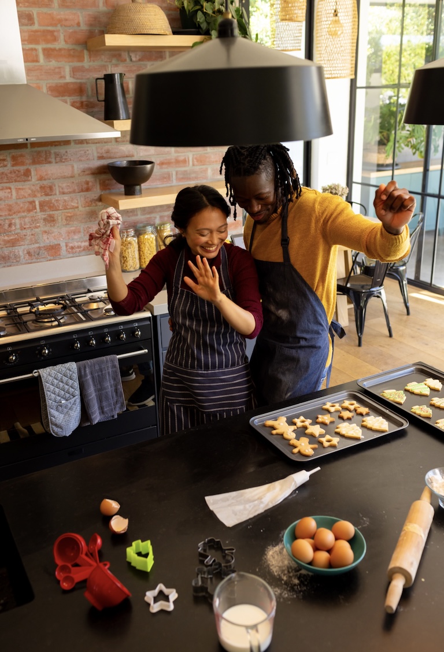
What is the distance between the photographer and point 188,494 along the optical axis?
1.43 meters

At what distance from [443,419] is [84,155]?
226 cm

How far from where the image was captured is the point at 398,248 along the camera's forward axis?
1.57 m

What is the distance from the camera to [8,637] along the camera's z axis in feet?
3.50

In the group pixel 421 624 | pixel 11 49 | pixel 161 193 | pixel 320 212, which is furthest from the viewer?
pixel 161 193

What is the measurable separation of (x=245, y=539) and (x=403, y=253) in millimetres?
866

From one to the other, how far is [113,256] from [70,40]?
1624 mm

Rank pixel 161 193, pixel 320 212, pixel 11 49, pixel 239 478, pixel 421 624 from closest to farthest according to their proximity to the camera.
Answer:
pixel 421 624 → pixel 239 478 → pixel 320 212 → pixel 11 49 → pixel 161 193

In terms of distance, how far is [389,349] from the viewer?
4.35 m

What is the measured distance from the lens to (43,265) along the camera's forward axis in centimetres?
309

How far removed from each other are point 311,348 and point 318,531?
800mm

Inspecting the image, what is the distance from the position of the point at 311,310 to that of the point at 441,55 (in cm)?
414

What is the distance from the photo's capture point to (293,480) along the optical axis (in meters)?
1.43

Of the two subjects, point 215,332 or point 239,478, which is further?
point 215,332

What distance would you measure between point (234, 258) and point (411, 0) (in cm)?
435

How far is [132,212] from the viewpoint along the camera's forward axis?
3273 millimetres

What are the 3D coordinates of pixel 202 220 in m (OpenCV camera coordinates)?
(-0.06, -0.32, 1.80)

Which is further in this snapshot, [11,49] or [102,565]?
[11,49]

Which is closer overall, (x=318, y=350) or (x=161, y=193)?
(x=318, y=350)

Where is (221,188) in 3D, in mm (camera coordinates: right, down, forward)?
(-2, -760, 3236)

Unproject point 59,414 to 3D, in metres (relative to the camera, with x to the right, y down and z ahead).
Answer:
(-0.73, 0.39, 2.63)

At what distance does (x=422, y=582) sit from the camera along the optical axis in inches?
45.5

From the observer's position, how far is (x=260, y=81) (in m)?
0.85
